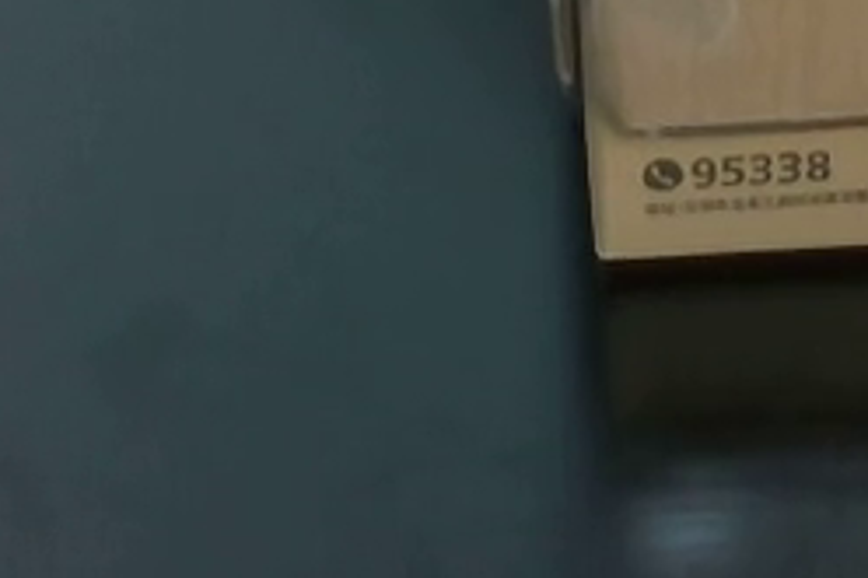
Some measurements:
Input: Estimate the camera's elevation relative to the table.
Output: about 12.4 inches
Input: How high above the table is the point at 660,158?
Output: about 1.4 inches
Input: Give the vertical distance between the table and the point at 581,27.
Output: about 2.7 inches
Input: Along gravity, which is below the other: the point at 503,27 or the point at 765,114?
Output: the point at 503,27
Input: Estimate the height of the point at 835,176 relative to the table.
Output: about 1.0 inches
